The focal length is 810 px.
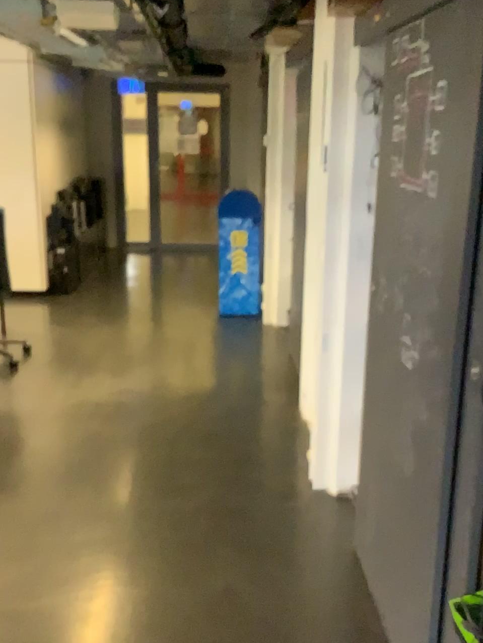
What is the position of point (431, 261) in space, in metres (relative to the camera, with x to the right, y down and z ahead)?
(0.49, -0.15, 2.11)

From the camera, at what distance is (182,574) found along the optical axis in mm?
2943

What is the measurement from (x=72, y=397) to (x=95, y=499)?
1271mm

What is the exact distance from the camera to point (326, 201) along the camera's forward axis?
339cm

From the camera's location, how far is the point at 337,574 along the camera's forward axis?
2948mm

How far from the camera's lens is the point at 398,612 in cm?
247

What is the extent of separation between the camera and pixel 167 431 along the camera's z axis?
4305mm

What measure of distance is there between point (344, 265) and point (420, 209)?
1.03 m

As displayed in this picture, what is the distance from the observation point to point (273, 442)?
13.9ft

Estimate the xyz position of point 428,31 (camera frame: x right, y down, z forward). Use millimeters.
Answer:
(486, -753, 2145)

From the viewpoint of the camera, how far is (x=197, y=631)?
2.60m

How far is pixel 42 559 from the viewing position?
3.04 meters

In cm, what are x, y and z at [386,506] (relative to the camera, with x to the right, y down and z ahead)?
(47, 60, 259)

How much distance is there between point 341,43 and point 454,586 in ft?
6.93

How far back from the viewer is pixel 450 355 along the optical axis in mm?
1975
